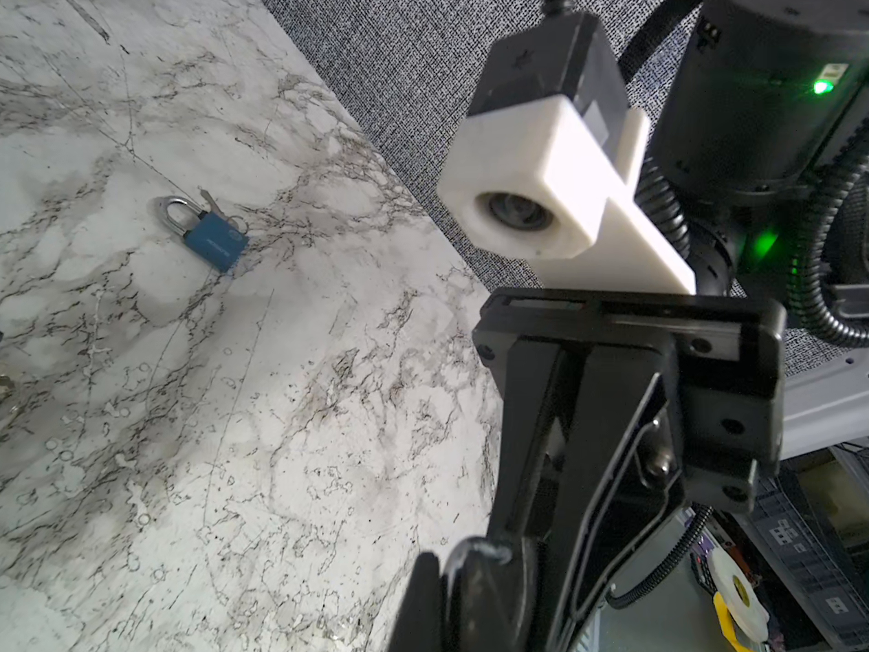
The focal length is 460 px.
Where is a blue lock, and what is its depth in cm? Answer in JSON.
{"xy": [216, 237], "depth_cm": 34.6}
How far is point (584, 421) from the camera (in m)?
0.133
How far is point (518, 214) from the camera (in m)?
0.114
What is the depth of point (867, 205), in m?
0.204
